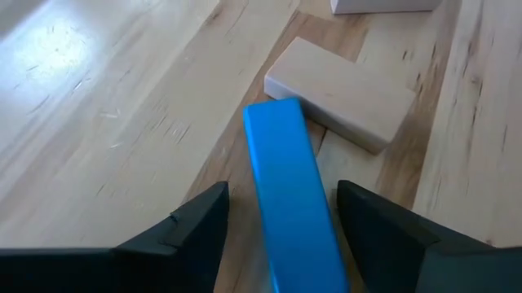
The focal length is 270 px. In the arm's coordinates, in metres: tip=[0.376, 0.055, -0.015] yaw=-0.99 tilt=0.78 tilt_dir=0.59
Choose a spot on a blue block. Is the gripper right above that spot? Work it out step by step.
Blue block: at (290, 195)
Going straight down, the gripper lands at: (287, 194)
Gap right in the picture ~ 0.001 m
Gap up in the picture ~ -0.004 m
Picture right, in the arm's axes = (cos(yaw), sin(yaw)) = (cos(-0.99), sin(-0.99)) = (0.549, -0.836)
Picture up, in the arm's axes = (-sin(yaw), cos(yaw)) = (0.836, 0.549)
Move = gap right * picture right + gap up * picture up = 0.001 * (0.549, -0.836) + (-0.004) * (0.836, 0.549) = (-0.003, -0.003) m
Target = tip + move = (0.376, 0.055) + (-0.003, -0.003) = (0.373, 0.052) m
Distance to move = sqrt((-0.003)**2 + (-0.003)**2) = 0.004 m
Lined up (within 0.02 m)? 0.004 < 0.02, so yes
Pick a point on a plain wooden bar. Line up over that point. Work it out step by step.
Plain wooden bar: at (338, 102)
Going straight down, the gripper lands at: (287, 194)
Gap right in the picture ~ 0.024 m
Gap up in the picture ~ 0.038 m
Picture right, in the arm's axes = (cos(yaw), sin(yaw)) = (cos(-0.99), sin(-0.99)) = (0.549, -0.836)
Picture up, in the arm's axes = (-sin(yaw), cos(yaw)) = (0.836, 0.549)
Move = gap right * picture right + gap up * picture up = 0.024 * (0.549, -0.836) + 0.038 * (0.836, 0.549) = (0.045, 0.001) m
Target = tip + move = (0.376, 0.055) + (0.045, 0.001) = (0.421, 0.056) m
Distance to move = sqrt(0.045**2 + 0.001**2) = 0.045 m
Lined up already (within 0.02 m)? 0.045 >= 0.02, so no
